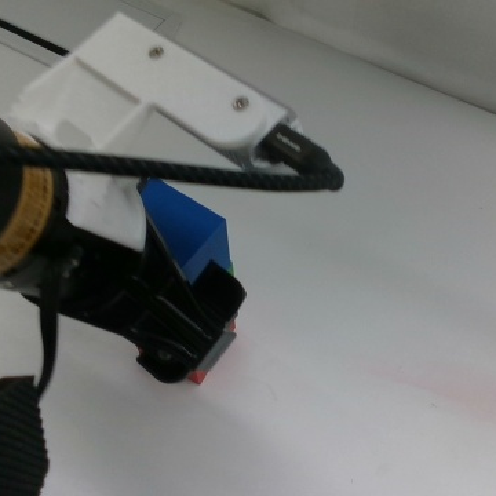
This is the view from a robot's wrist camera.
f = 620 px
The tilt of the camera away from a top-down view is 30°.
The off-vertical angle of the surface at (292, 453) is 90°.
